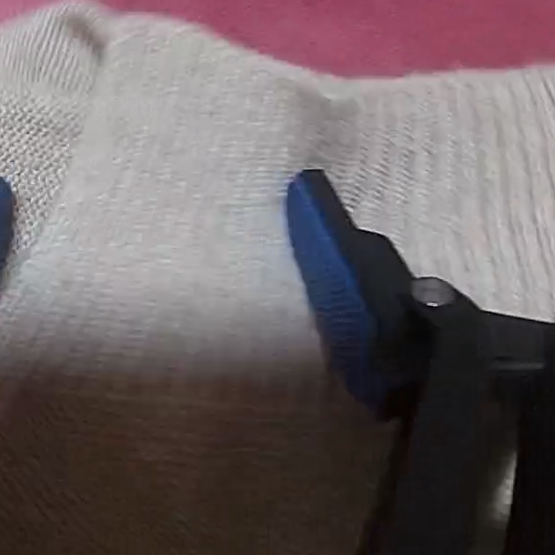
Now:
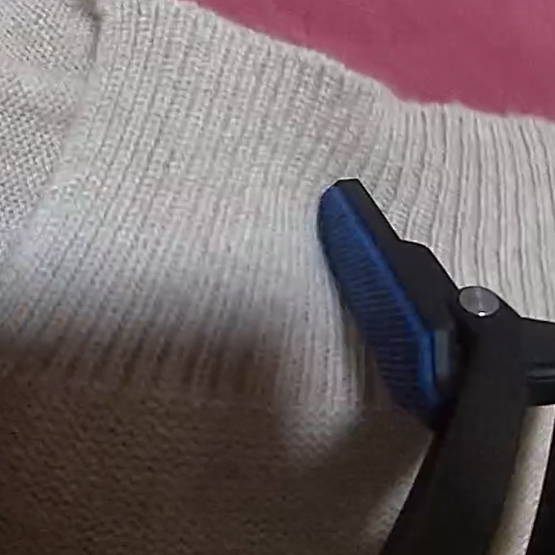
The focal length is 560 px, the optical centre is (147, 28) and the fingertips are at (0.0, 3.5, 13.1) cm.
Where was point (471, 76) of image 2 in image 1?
[488, 31]
